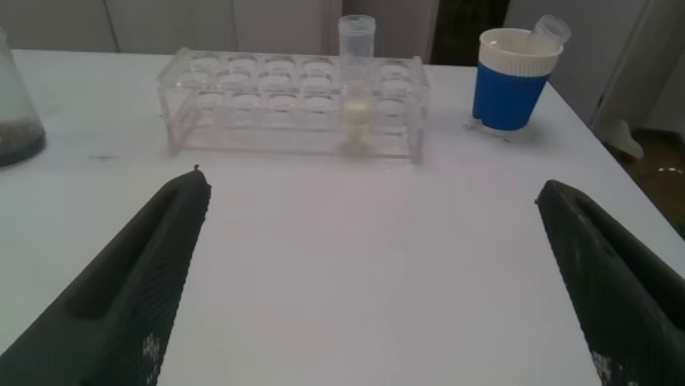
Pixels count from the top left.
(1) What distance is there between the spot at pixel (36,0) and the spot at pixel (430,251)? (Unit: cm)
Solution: 142.3cm.
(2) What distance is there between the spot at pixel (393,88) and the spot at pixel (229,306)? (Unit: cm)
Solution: 23.1cm.
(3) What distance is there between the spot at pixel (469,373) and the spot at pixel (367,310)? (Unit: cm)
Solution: 7.1cm.
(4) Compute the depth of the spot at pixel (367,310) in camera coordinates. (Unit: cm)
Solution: 27.9cm.
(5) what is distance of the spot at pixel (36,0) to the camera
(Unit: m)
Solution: 1.225m.
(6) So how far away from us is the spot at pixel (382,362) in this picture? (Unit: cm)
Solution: 25.1cm.
